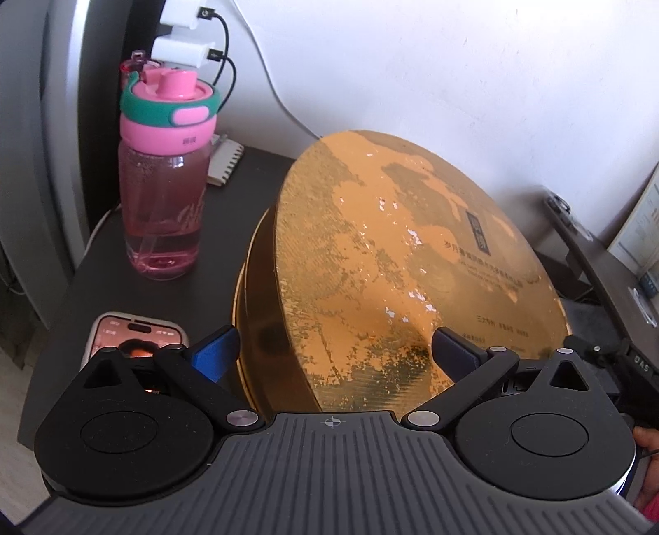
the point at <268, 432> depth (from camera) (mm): 56
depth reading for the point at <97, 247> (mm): 232
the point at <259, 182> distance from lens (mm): 399
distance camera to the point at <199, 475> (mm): 42
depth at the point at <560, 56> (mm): 298
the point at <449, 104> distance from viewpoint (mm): 392
